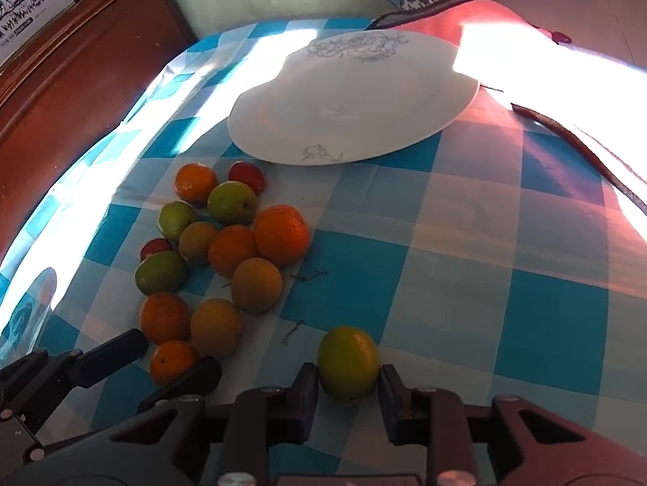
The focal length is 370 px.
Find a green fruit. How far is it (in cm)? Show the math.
Pixel: (349, 363)
Opposite edges: (342, 326), (355, 399)
Span in the image = √((355 − 342)² + (399 − 326)²) = 74 px
Actual span ≈ 2.9 cm
Distance = focal length × actual span / span in the image = 370 × 2.9 / 74 = 14.5 cm
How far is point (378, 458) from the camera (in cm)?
15.6
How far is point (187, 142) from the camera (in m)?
0.30
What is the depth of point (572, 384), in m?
0.15
